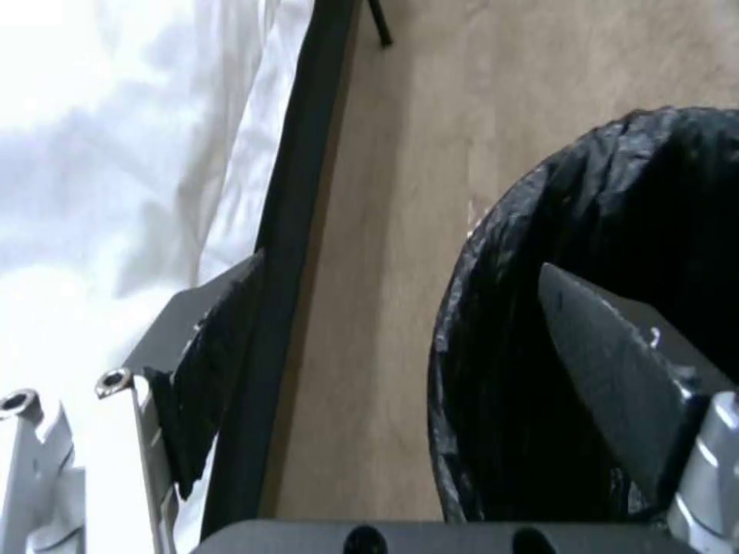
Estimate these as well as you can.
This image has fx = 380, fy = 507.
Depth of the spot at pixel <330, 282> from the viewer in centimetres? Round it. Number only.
67
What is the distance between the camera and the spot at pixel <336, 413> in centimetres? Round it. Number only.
55
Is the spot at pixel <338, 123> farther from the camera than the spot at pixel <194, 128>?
yes
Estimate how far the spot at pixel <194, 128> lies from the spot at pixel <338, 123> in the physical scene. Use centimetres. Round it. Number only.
66
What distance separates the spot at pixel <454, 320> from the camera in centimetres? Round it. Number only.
22
